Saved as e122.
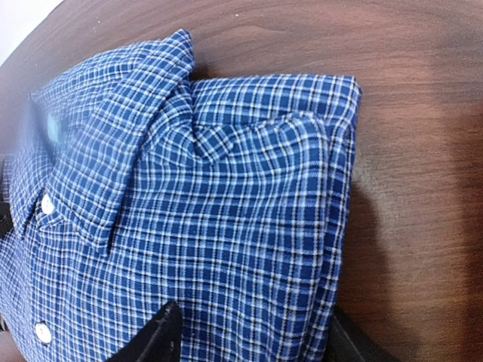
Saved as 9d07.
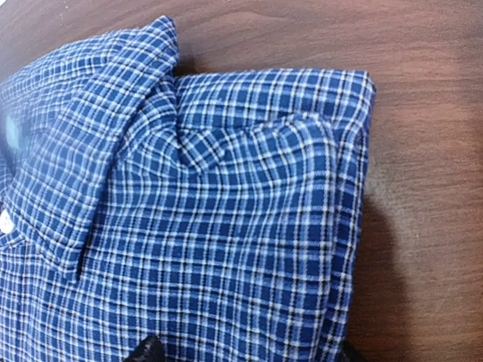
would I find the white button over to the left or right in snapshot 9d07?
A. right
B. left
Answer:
B
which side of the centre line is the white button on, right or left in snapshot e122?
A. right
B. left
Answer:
B
